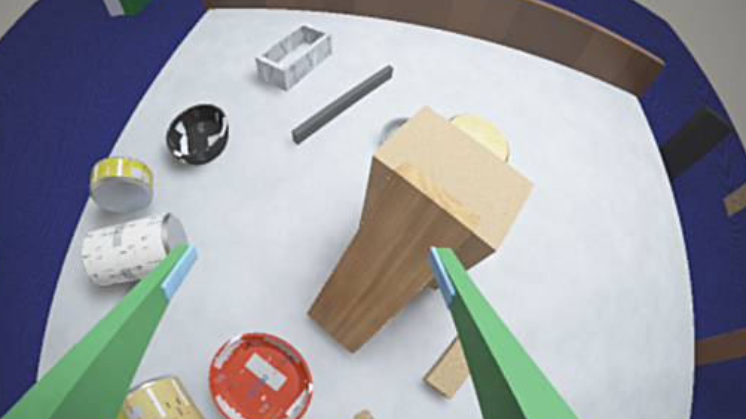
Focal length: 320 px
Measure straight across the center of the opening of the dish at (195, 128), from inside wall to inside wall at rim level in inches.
3.2
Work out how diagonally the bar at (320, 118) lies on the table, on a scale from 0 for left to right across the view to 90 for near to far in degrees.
47
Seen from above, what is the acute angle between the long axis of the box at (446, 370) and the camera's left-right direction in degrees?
50
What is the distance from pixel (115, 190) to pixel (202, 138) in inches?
5.7
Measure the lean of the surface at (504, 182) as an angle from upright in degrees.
90
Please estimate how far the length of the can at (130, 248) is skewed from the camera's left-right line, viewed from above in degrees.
17
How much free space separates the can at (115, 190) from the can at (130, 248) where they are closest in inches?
1.4
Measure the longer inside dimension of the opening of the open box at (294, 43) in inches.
3.9
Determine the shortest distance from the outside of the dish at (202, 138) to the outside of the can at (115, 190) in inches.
1.4
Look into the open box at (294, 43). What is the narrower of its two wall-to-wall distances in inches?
1.9
